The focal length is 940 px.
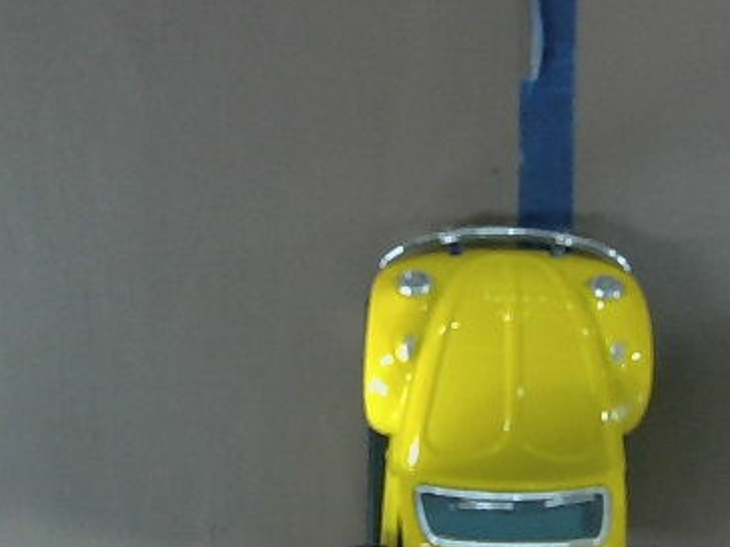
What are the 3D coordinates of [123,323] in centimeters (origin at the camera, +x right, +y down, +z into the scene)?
(-4.3, 0.9, 17.2)

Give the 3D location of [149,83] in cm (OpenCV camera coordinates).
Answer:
(-3.6, -3.2, 16.3)

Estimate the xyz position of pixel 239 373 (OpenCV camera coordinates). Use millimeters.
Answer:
(-23, 18, 173)

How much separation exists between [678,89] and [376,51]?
0.053 meters

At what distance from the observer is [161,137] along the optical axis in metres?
0.165

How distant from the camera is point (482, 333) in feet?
0.469

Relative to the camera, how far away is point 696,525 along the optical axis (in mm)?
175

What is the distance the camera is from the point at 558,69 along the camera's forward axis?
15.8cm

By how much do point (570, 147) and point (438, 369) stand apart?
1.88 inches

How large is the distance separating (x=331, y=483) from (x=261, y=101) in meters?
0.071

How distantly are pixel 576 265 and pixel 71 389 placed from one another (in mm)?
94

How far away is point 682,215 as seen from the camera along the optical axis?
0.534ft

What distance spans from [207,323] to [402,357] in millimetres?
42

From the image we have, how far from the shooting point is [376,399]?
0.149 meters

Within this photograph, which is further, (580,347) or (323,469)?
(323,469)

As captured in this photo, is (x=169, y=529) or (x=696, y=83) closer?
(x=696, y=83)

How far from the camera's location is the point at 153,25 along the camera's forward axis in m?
0.161

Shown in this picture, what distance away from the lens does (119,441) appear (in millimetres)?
177

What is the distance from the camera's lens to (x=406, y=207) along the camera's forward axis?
6.50 inches

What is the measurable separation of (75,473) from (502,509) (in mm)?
85
